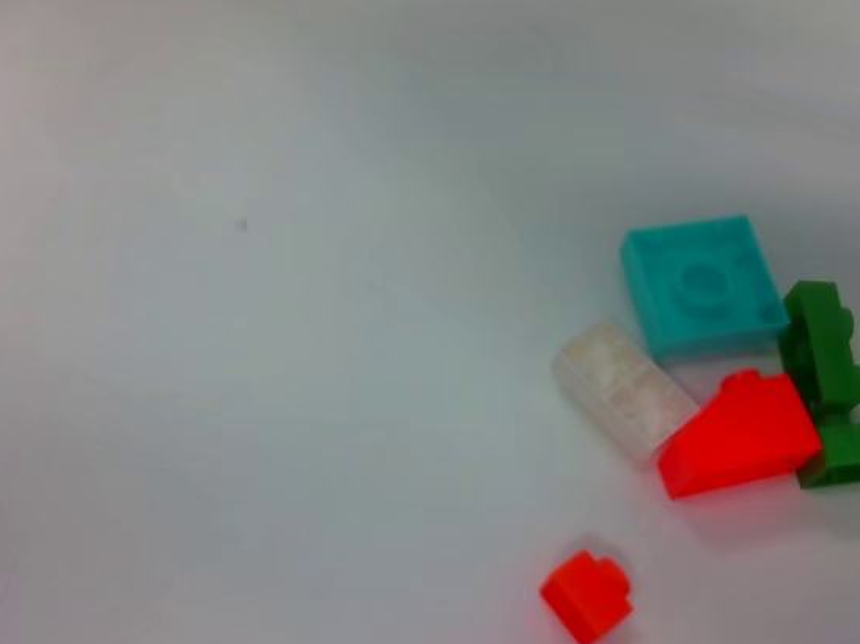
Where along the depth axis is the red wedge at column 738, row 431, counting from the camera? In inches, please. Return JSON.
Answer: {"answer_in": 8.3}
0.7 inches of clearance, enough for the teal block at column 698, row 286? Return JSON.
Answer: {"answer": false}
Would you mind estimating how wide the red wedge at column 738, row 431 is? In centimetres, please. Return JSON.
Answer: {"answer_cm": 2.3}
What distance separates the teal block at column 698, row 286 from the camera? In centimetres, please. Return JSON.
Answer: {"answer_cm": 23.1}
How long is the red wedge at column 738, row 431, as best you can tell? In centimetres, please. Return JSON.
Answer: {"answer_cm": 3.3}
